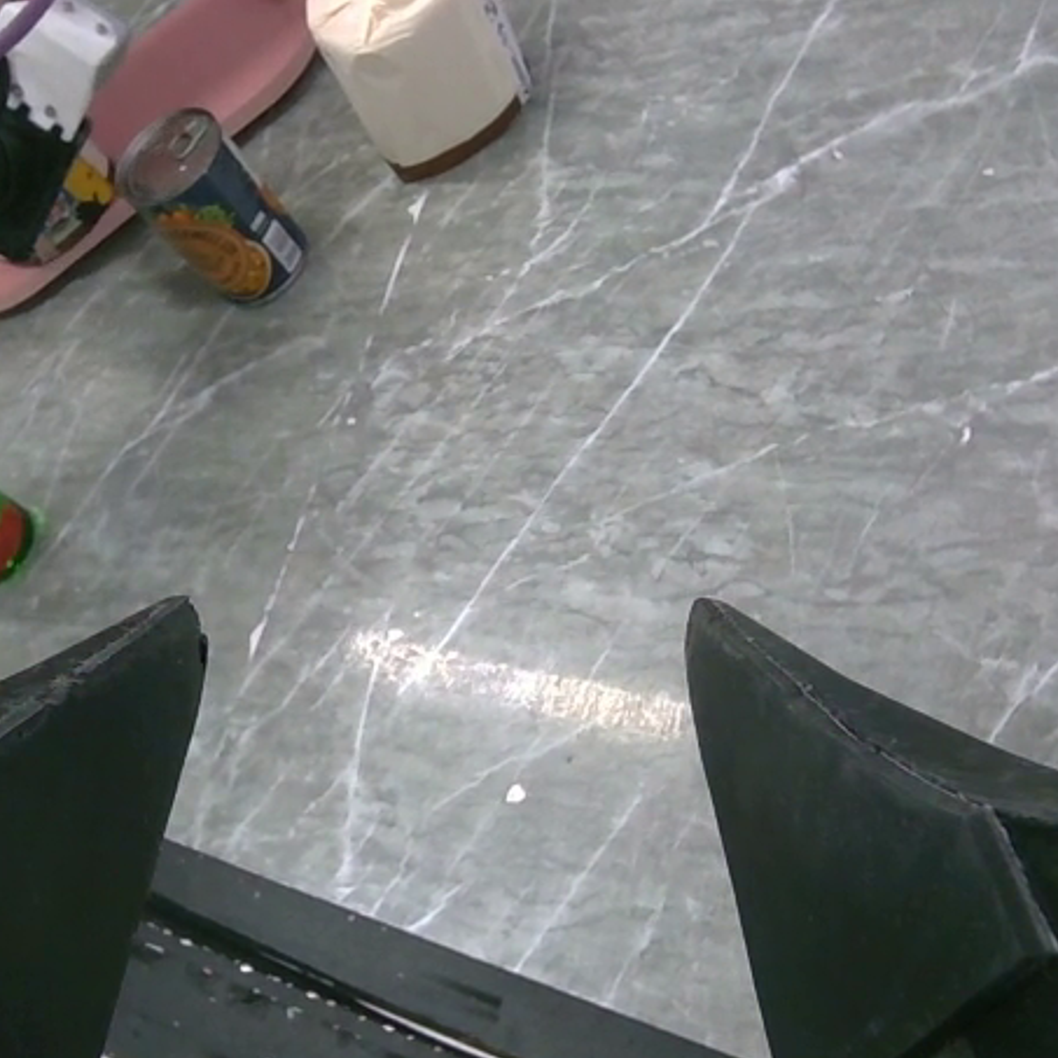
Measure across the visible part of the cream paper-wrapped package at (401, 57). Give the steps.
Actual size ~ 10.7 cm
Endpoints: (342, 87), (500, 7)
Size in the image = sqrt((500 - 342)**2 + (87 - 7)**2) = 177 px
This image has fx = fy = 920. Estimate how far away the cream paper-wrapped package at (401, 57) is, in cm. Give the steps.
Depth = focal length * actual size / size in the image = 920 * 10.7 / 177 = 55.6 cm
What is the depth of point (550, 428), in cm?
50.2
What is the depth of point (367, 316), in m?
0.587
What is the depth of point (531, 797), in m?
0.423
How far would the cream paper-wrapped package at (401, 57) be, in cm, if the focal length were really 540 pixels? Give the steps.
Depth = focal length * actual size / size in the image = 540 * 10.7 / 177 = 32.6 cm
